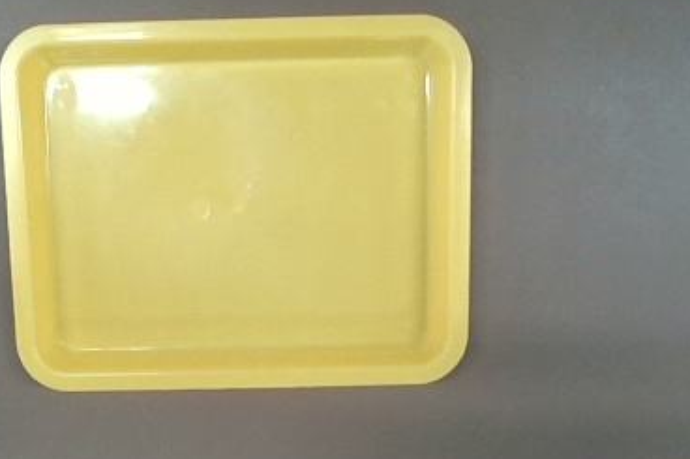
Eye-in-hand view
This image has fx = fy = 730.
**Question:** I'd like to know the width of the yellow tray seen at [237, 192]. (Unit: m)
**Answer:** roughly 0.334 metres

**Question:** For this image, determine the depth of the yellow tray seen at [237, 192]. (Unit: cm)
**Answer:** roughly 54.7 centimetres

